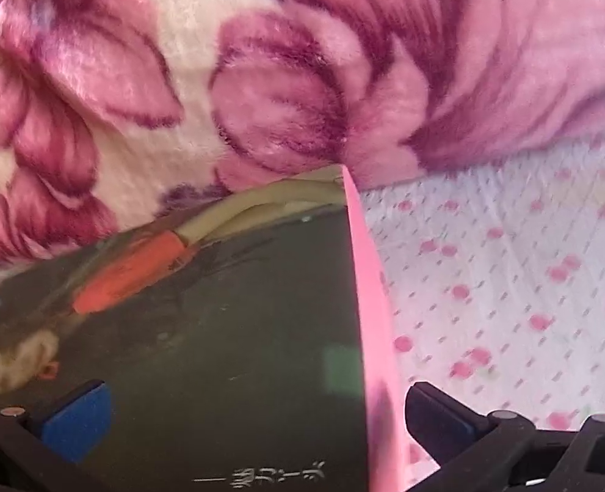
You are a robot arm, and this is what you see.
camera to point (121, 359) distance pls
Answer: 16.8 cm
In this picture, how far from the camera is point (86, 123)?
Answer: 36.7 cm
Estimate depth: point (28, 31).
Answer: 34.4 cm
